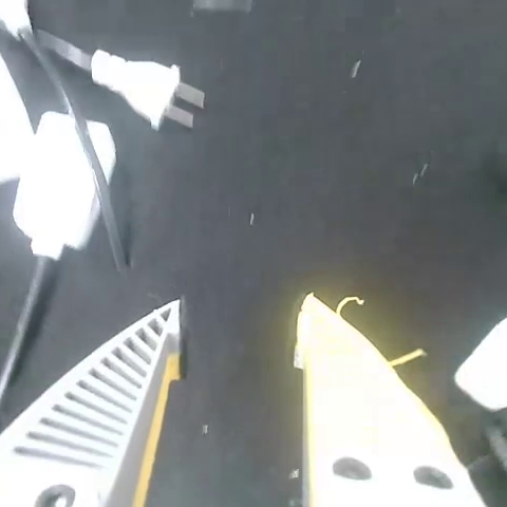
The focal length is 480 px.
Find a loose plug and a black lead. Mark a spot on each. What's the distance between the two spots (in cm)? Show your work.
Loose plug: pixel (137, 86), depth ≈ 21.8 cm
Black lead: pixel (102, 201), depth ≈ 19.5 cm
Gap in the image plane ≈ 5.5 cm
Depth gap = 21.8 − 19.5 = 2.3 cm
Straight-line distance = √(gap in the image plane² + depth gap²) = √(5.5² + 2.3²) = 6.0 cm
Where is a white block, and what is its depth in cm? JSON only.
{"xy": [66, 186], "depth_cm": 19.3}
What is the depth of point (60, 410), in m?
0.088
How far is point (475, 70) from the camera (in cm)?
25.6
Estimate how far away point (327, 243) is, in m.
0.221
